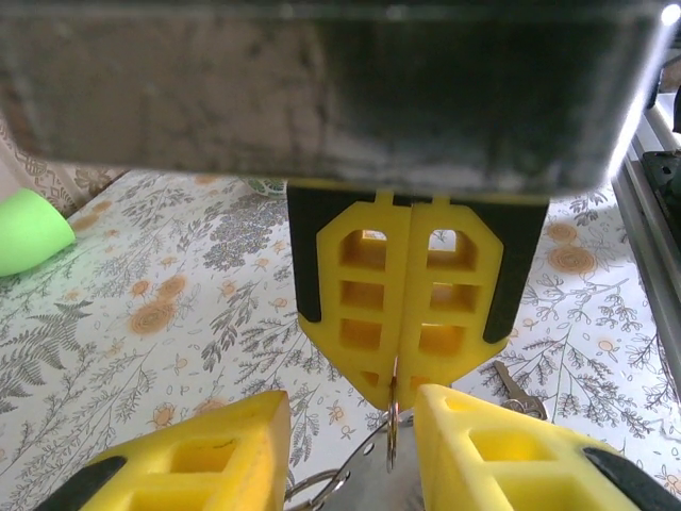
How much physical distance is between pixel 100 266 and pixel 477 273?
510 mm

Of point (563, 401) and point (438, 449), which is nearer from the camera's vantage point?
point (438, 449)

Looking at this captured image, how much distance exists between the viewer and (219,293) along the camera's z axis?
0.42 metres

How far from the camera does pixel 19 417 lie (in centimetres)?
33.8

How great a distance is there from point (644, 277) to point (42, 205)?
0.63 m

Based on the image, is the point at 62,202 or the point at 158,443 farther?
the point at 62,202

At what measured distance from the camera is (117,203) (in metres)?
0.61

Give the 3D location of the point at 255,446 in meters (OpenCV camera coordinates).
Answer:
(-0.014, 0.031, 0.067)

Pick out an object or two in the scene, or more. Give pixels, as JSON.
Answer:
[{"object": "keyring", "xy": [391, 442]}]

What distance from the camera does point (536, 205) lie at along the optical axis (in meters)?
0.08

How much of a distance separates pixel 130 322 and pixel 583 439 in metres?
0.42

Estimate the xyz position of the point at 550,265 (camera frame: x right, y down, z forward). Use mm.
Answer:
(187, 9, 373)

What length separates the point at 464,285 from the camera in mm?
96

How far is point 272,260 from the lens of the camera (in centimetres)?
44.4

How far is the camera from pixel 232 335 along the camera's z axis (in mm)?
370

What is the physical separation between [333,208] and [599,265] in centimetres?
36.0

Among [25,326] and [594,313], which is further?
[25,326]

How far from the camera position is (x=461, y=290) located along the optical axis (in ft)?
0.32
